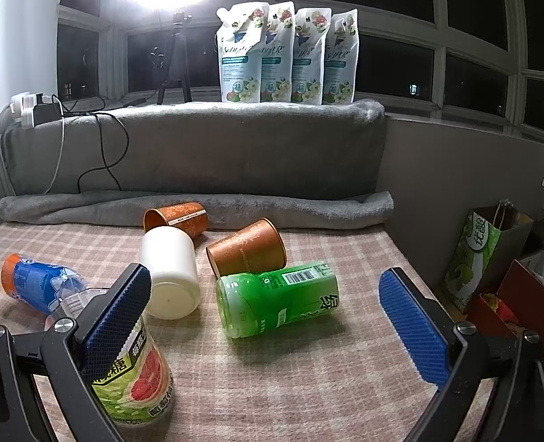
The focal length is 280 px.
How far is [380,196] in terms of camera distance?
1.479 feet

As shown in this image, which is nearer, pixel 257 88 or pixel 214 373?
pixel 214 373

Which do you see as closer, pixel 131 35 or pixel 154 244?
pixel 154 244

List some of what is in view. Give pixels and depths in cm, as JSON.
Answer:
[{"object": "white cup", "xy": [171, 272], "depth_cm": 25.5}, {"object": "orange cup", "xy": [247, 248], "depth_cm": 32.0}, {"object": "grapefruit label", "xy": [136, 377], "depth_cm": 14.5}, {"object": "green bottle", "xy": [277, 298], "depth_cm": 25.1}, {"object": "grey blanket roll", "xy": [261, 211], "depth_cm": 43.9}]

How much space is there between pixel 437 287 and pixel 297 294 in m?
0.59

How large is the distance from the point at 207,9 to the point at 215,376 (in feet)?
3.99

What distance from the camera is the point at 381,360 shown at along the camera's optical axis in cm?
23.3

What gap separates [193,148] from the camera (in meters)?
0.43

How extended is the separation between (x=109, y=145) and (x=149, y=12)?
904 millimetres

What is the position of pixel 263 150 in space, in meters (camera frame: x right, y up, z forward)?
(-0.014, 0.115, 0.444)

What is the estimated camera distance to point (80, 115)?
1.328 ft

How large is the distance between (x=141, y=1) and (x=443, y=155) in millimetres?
682

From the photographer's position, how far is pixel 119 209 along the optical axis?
42.8cm

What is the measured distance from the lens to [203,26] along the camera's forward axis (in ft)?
3.07

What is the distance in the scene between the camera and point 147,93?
3.498 feet

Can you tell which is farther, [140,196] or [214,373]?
[140,196]

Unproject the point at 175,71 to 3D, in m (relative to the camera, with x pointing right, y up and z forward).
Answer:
(-0.185, 0.282, 0.448)

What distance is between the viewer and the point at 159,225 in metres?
0.40
